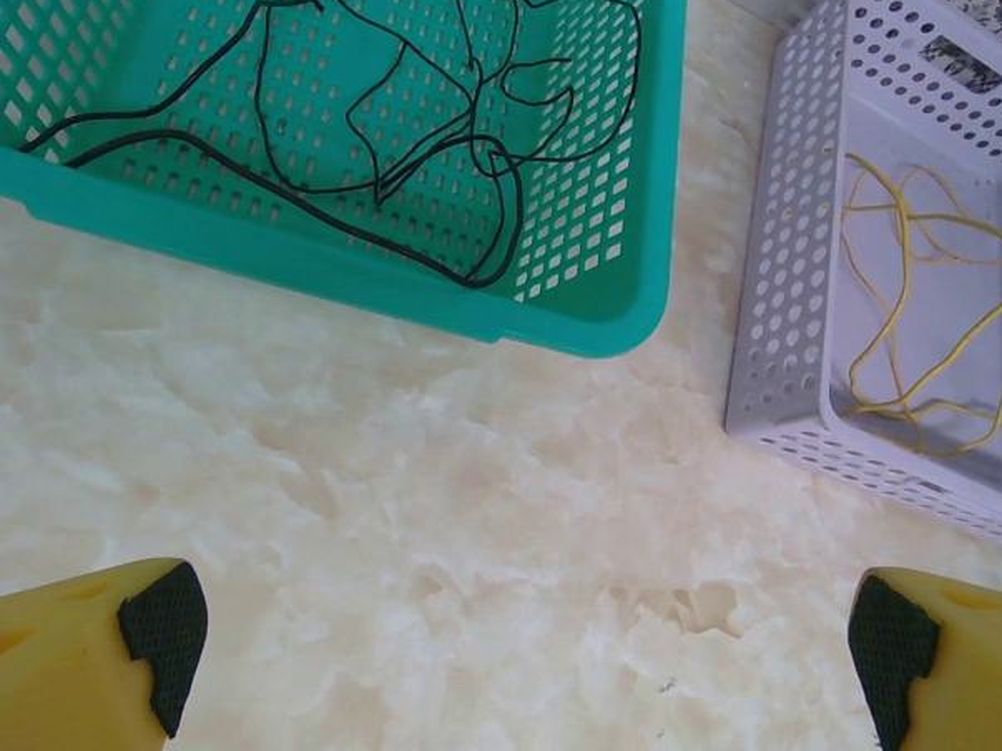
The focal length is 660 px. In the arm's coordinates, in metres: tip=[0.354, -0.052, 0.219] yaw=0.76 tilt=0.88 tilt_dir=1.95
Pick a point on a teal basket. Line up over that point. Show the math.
Teal basket: at (108, 29)
Spot straight below the gripper: (322, 588)
Error right in the picture ≈ -0.118 m
Error up in the picture ≈ 0.226 m
Picture right, in the arm's axes = (cos(yaw), sin(yaw)) = (cos(0.76), sin(0.76)) = (0.725, 0.689)
Picture up, in the arm's axes = (-sin(yaw), cos(yaw)) = (-0.689, 0.725)
Move = error right × picture right + error up × picture up = -0.118 × (0.725, 0.689) + 0.226 × (-0.689, 0.725) = (-0.241, 0.083) m
Target = tip + move = (0.354, -0.052) + (-0.241, 0.083) = (0.113, 0.031) m
Length of the move = √((-0.241)² + 0.083²) = 0.255 m
Lined up before the move (within 0.02 m)? 0.255 ≥ 0.02, so no
